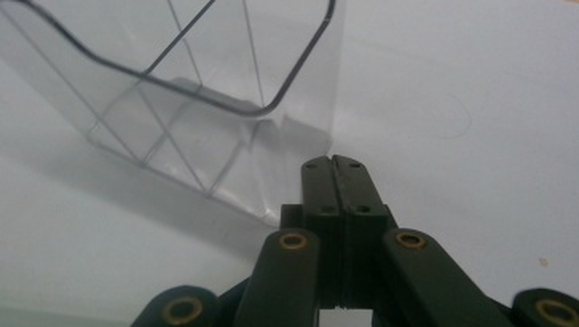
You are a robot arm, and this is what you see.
Question: I'm trying to tell which is farther from the camera, the point at (273, 222) or the point at (259, 289).
Answer: point at (273, 222)

Question: Compute the depth difference, the point at (455, 56) minus the point at (158, 217). In inches, please.
Answer: 1.6

Question: Report the depth value at the point at (61, 268). In inches, please.
Answer: 6.3

Question: what is distance of the point at (567, 147) to the camera
In inches, please.
Answer: 6.9

Question: Report the depth value at the point at (382, 24). In inches, please.
Answer: 9.0

